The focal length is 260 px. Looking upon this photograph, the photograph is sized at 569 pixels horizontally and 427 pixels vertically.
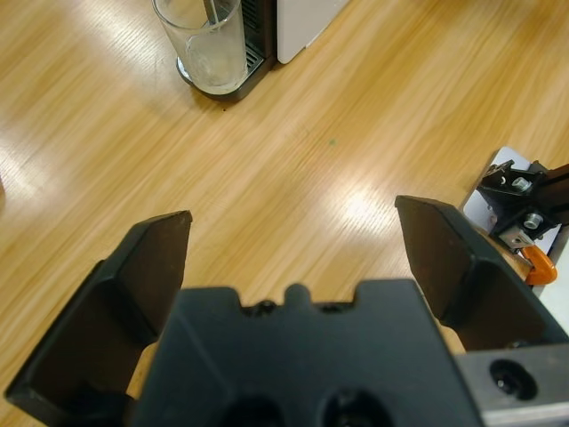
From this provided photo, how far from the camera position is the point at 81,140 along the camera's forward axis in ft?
0.981

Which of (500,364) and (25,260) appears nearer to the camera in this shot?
(500,364)

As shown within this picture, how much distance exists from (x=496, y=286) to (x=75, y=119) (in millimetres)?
410

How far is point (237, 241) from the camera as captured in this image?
0.952 ft

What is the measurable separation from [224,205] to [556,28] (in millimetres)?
552

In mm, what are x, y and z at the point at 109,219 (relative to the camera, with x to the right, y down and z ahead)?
(-197, -12, 287)

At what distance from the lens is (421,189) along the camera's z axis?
313mm

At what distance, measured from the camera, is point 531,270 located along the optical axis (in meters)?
0.303

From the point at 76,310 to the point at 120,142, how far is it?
0.985 feet

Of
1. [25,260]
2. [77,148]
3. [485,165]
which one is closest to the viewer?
[25,260]

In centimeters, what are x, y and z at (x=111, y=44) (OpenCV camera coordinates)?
(-22.1, -23.0, 32.1)

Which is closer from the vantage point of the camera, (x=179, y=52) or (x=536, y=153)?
(x=179, y=52)

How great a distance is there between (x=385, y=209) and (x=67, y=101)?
395 millimetres

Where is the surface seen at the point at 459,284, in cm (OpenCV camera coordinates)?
(5.1, 1.6, 8.0)

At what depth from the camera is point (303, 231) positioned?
29.6 centimetres

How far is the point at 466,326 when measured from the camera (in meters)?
0.084

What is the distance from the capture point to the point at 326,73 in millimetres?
331

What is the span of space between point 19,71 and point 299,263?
41.6 centimetres

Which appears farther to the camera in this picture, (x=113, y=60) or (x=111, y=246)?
(x=113, y=60)

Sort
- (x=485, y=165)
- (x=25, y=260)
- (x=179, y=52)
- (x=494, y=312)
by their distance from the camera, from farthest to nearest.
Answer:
(x=485, y=165), (x=25, y=260), (x=179, y=52), (x=494, y=312)

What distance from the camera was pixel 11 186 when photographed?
0.286m

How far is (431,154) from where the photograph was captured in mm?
321

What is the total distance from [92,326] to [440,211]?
0.113 metres
